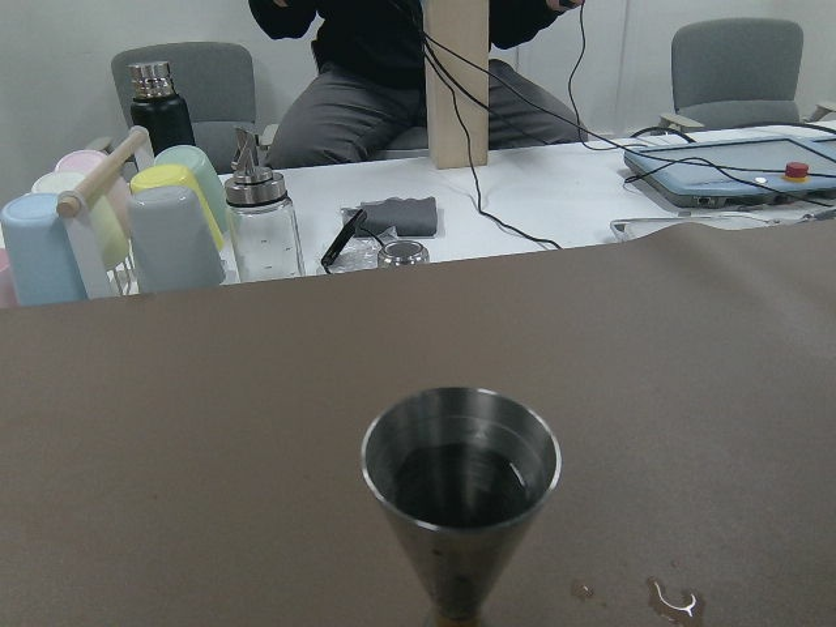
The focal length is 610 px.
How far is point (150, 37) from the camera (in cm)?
195.7
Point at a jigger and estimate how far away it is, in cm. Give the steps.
Pixel: (460, 460)
Opposite edges: (429, 391), (506, 562)
Span in pixels = √((506 - 429)² + (562 - 391)²) = 188 px
True span ≈ 4.8 cm
Distance = focal length × true span / span in pixels = 610 × 4.8 / 188 = 15.6 cm
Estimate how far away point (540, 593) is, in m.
0.239
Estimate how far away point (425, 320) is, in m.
0.424
